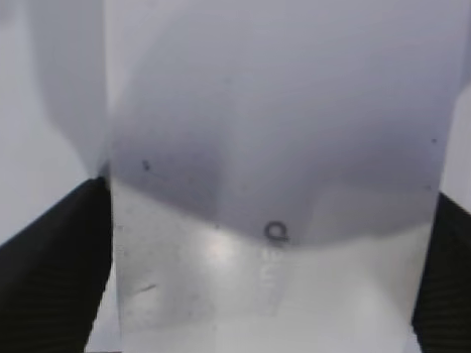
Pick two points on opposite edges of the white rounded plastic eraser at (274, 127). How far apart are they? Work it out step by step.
True span: about 6.2 cm
Edge pixels: (110, 127), (448, 127)
Apparent span = 448 - 110 = 338 px
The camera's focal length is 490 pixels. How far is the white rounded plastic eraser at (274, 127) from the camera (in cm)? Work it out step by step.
Depth = focal length * true span / apparent span = 490 * 6.2 / 338 = 9.0 cm
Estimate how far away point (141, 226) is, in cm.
9.5
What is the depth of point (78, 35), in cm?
11.5
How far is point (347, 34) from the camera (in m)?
0.087
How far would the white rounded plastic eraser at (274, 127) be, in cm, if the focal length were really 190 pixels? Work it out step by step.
Depth = focal length * true span / apparent span = 190 * 6.2 / 338 = 3.5 cm
